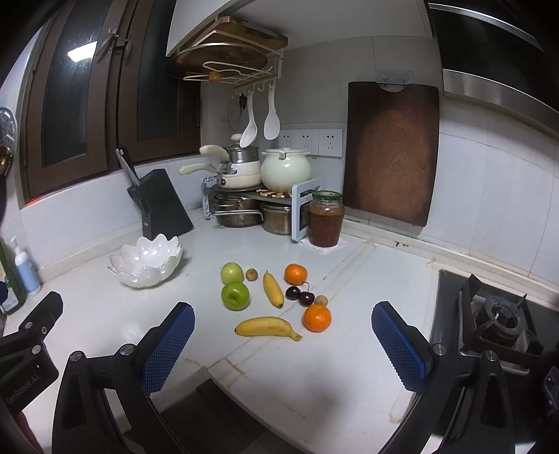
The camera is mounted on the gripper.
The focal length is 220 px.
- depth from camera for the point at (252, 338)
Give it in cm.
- 30.9 cm
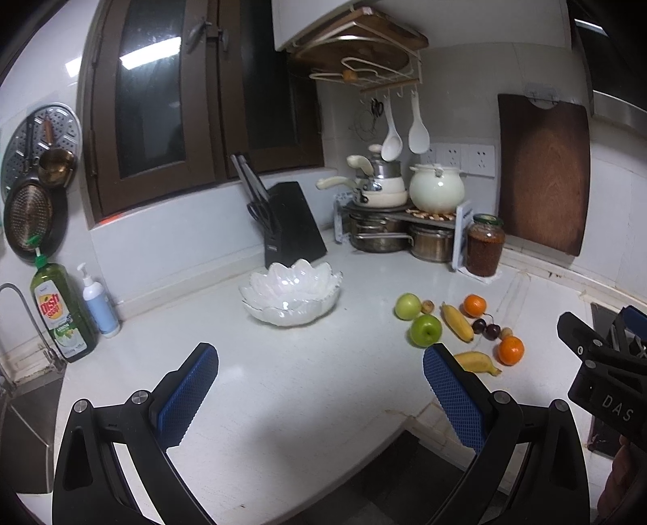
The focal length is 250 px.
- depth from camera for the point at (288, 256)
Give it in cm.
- 63.9 cm
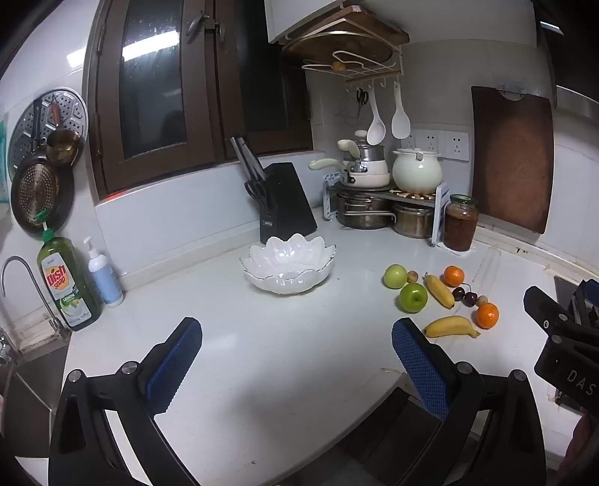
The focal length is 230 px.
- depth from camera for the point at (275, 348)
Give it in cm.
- 32.5 cm
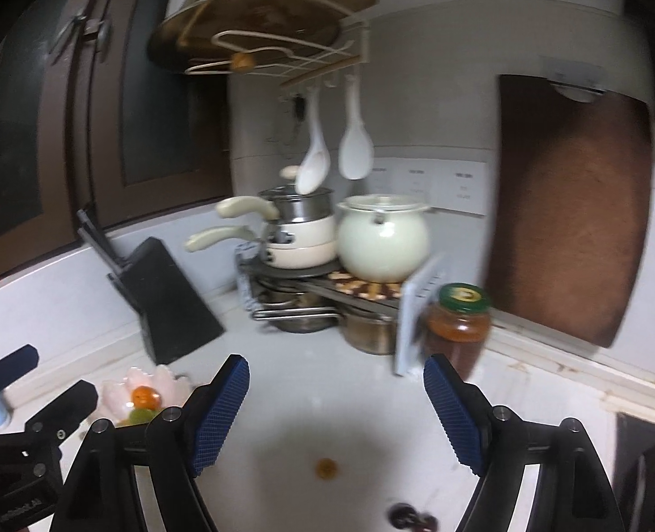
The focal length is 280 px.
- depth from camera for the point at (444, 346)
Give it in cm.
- 35.1 cm
